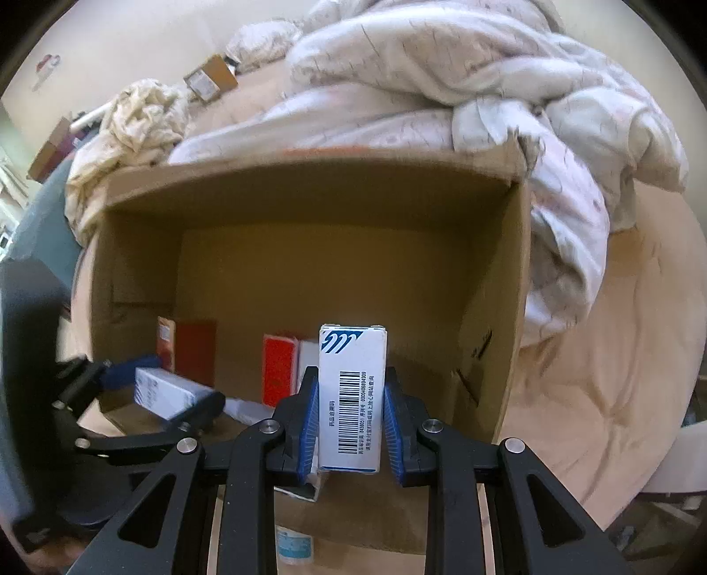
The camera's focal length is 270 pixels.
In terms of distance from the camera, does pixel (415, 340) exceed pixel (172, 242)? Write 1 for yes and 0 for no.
0
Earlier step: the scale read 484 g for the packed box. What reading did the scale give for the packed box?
The scale read 484 g.
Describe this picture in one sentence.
A black gripper with blue-lined fingers holds a small white carton over an open cardboard box containing a few other small packages, with rumpled white patterned bedding behind it.
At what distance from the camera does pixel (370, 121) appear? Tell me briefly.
Estimated at 232 mm.
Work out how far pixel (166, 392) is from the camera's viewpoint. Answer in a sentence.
That's 139 mm.
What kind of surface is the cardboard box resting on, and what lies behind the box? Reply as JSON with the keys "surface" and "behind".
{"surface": "peach-coloured fabric, like a bed sheet", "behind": "rumpled white patterned bedding"}
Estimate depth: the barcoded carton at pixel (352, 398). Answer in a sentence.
It's about 101 mm away.
